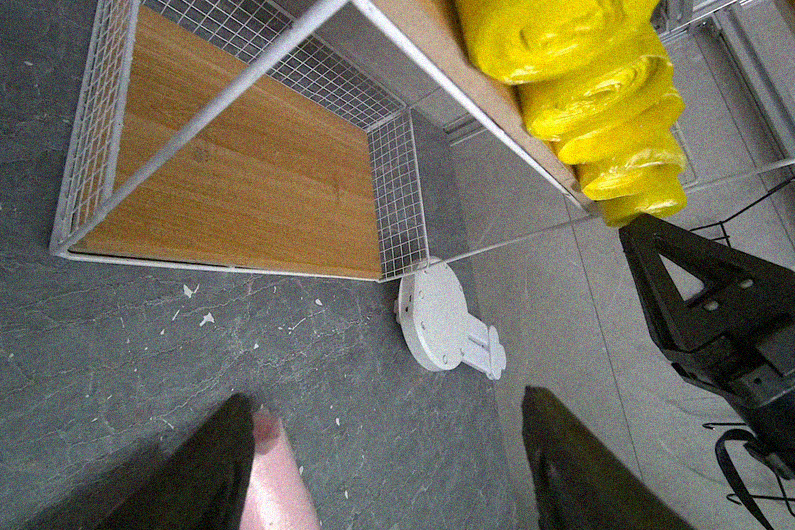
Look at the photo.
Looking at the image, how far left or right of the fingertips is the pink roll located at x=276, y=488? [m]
left by 0.074 m

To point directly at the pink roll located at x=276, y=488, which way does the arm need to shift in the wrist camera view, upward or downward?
down

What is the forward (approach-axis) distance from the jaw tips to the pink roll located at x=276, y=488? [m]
0.069 m

